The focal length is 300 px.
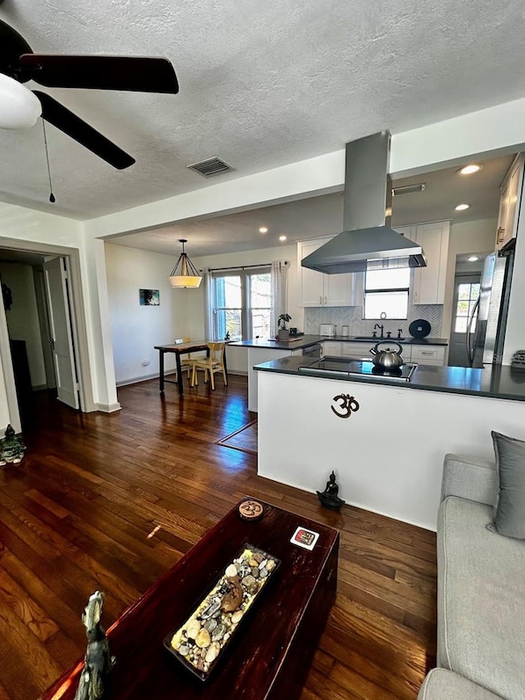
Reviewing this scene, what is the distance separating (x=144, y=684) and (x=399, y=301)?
494cm

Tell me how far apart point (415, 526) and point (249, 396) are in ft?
8.41

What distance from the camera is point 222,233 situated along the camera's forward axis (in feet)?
15.5

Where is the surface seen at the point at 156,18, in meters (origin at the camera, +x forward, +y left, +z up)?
(1.22, 0.42, 1.31)

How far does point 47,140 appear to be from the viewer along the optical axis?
2.02 m

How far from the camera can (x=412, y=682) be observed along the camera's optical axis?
1164 millimetres

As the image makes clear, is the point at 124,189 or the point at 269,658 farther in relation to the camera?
the point at 124,189

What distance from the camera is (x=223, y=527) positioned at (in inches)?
56.6

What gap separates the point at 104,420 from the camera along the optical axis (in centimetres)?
390

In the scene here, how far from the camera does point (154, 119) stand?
5.99 ft

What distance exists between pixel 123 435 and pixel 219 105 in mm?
3229

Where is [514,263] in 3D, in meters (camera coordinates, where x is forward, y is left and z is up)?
(2.31, -1.88, 0.64)

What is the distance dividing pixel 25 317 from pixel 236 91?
17.4 feet

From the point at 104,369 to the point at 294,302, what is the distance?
11.3 ft

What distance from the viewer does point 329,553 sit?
4.23 ft

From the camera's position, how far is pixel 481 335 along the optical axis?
2.69 metres

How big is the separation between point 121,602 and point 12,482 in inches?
69.2

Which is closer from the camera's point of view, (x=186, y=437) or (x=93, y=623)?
(x=93, y=623)

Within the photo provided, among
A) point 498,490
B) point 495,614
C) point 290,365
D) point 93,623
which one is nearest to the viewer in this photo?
point 93,623

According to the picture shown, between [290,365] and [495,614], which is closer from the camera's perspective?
[495,614]

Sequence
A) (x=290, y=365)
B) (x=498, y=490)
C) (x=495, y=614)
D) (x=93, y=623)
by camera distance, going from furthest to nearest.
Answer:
(x=290, y=365) > (x=498, y=490) > (x=495, y=614) > (x=93, y=623)

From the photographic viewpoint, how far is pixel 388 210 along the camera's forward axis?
2.18 meters

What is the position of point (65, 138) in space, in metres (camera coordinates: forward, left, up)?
(2.01, 1.31, 1.41)
